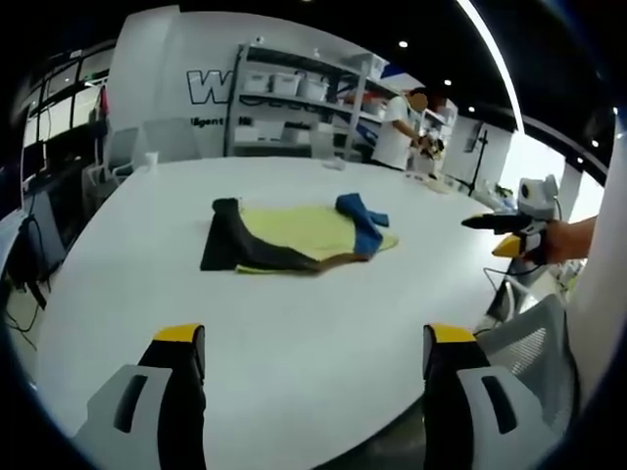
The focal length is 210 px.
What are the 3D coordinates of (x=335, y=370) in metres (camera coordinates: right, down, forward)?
(0.020, 0.155, 0.202)

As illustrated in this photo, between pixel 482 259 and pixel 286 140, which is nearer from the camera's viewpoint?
pixel 482 259

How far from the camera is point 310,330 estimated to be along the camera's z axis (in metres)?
0.247

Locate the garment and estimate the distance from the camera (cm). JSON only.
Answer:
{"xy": [294, 235], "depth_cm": 42.7}

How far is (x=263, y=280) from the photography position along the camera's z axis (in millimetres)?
308

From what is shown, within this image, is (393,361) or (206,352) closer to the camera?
(206,352)

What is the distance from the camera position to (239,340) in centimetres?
21.3

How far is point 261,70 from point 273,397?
2.980m

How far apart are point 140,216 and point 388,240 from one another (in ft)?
2.043

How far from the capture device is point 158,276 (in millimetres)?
256

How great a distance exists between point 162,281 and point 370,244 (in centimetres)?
41.3

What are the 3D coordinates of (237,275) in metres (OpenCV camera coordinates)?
(-0.126, 0.063, 0.306)

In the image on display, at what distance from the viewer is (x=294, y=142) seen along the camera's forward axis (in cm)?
226.6

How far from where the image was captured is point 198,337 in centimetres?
8.5

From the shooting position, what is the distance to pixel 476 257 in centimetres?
51.0

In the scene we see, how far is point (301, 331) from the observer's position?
0.243m

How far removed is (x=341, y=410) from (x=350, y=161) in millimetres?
2766

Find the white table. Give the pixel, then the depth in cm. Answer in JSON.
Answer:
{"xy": [294, 323], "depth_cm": 25.2}

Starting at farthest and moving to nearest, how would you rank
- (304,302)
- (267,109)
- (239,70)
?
(267,109), (239,70), (304,302)
